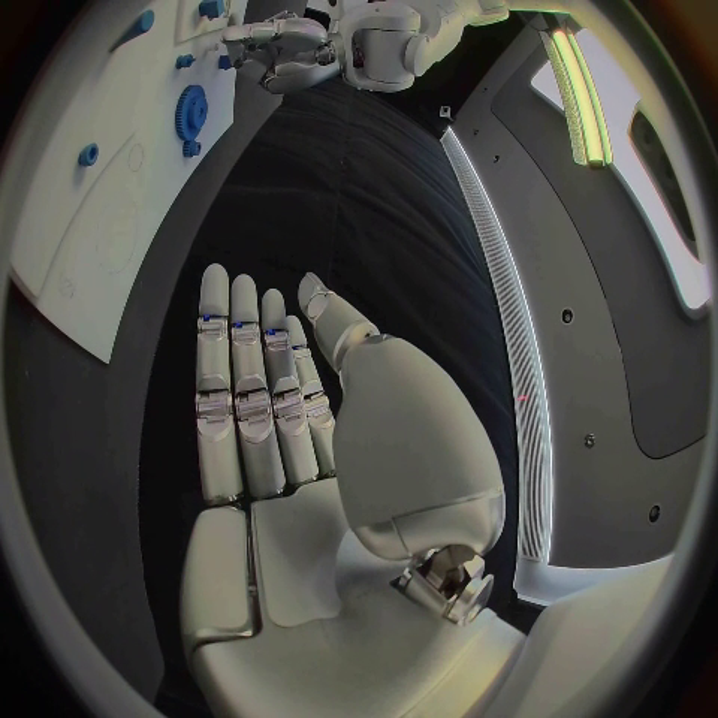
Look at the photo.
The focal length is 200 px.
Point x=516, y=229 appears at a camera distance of 119.6 centimeters.
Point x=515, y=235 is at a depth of 120.6 centimeters.
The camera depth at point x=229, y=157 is 29.6 centimeters.
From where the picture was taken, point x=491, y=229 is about 134.3 centimeters away.
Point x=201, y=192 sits 24.5 centimeters from the camera.
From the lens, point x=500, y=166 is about 133.0 centimeters away.
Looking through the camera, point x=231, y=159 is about 30.5 centimeters away.
